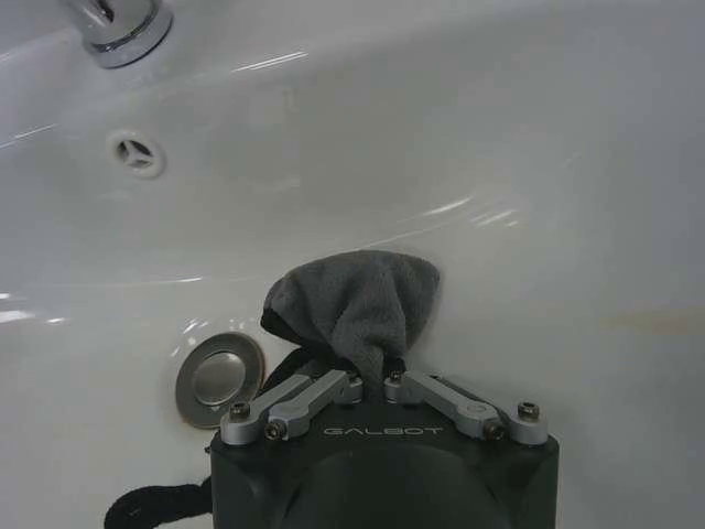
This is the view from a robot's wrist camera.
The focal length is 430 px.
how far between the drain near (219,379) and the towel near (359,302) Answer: 131 mm
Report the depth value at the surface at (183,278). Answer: 285 mm
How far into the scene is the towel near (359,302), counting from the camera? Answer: 185 mm
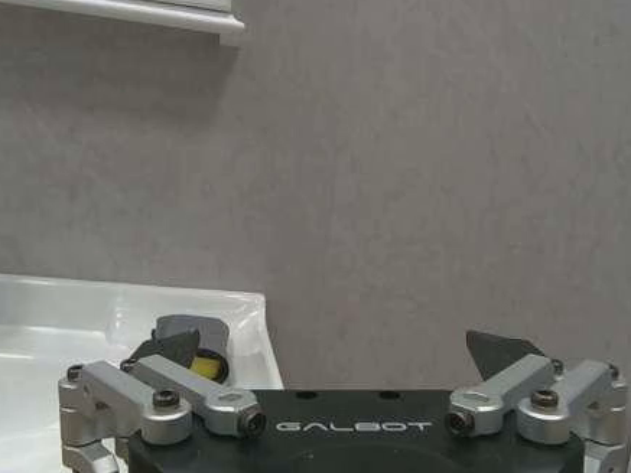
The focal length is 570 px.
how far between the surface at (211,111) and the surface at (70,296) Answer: 340 mm
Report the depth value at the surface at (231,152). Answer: 842 mm
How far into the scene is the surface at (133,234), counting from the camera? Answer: 838 mm
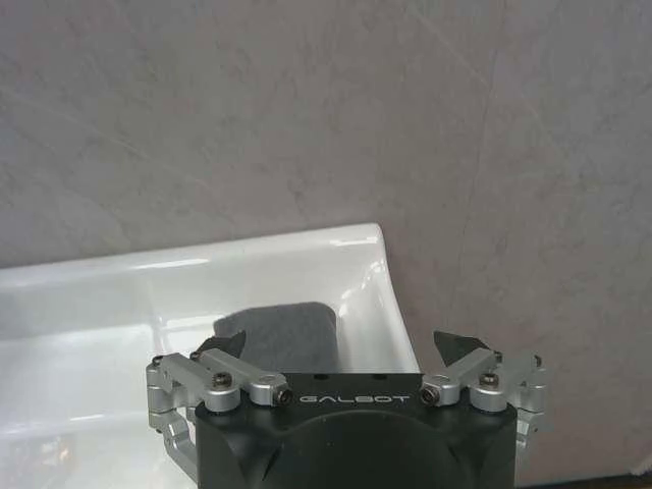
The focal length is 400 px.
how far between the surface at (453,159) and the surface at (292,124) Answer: 144 mm
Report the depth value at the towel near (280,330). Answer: 314 mm
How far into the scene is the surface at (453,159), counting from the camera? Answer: 346 mm
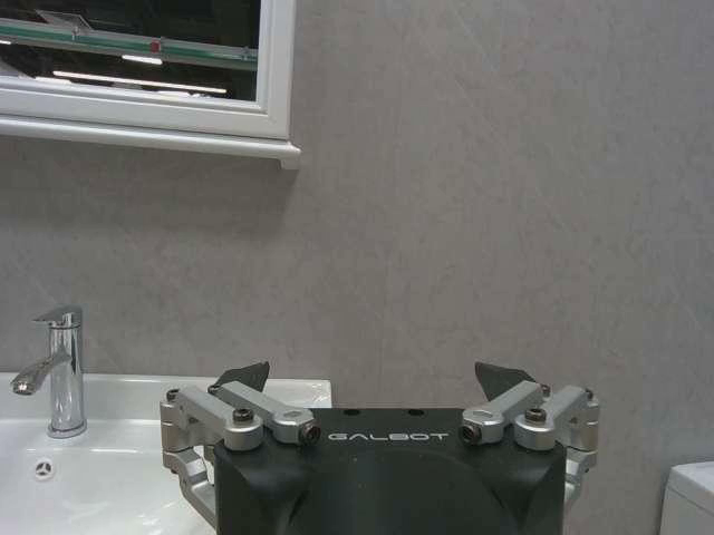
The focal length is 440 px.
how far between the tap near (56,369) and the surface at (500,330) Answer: 740 mm
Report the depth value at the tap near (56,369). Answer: 637 mm
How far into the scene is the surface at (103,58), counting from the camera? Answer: 639 mm
